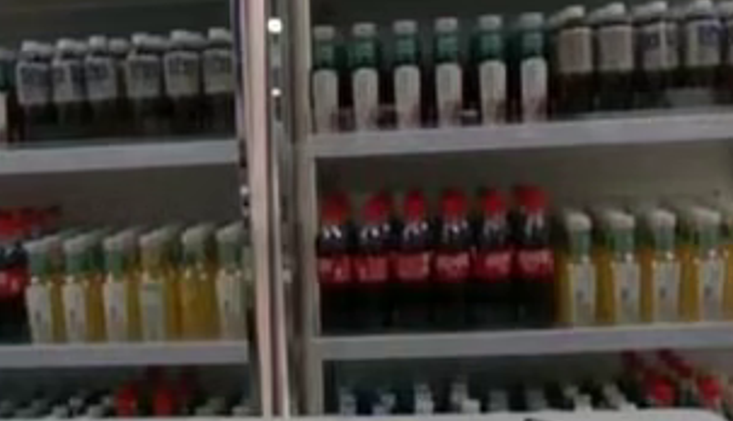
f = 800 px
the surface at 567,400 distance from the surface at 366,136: 0.611 metres.
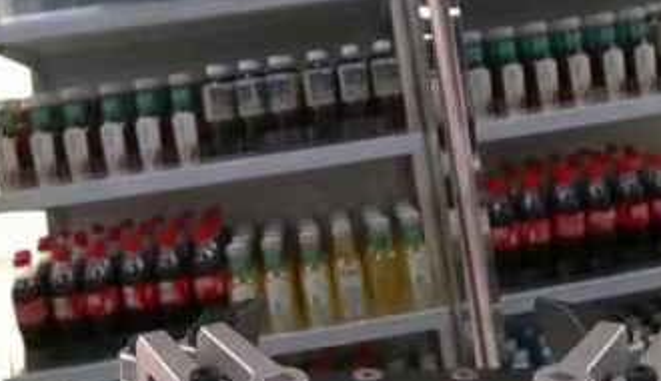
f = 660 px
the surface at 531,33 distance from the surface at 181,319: 0.937 metres.
